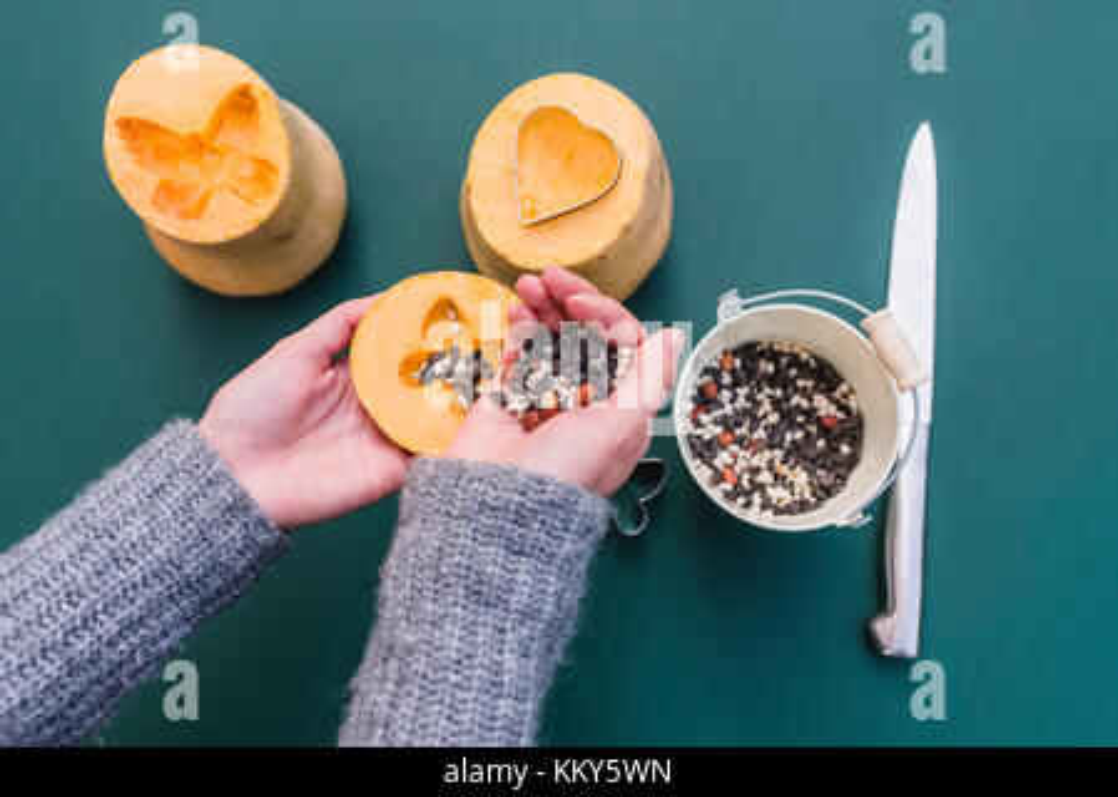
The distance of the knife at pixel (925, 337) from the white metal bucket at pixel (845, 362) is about 6.6 cm.
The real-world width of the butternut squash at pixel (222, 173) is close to 10.2 cm.
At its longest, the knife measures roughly 30.6 cm.
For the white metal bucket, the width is 13.0 cm.
